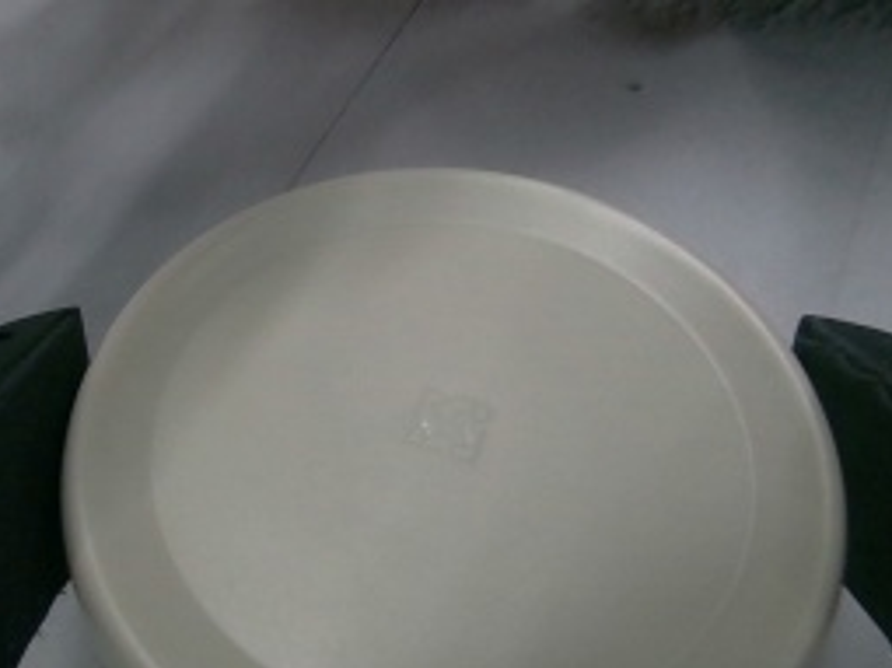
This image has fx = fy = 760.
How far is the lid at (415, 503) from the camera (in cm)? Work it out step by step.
Real size ~ 7.6 cm
Edges: (64, 503), (841, 503)
Size in the image = 841 - 64 = 777 px
Depth = focal length * real size / size in the image = 760 * 7.6 / 777 = 7.4 cm
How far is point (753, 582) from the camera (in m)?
0.070
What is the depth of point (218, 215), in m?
0.129
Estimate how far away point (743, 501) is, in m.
0.075
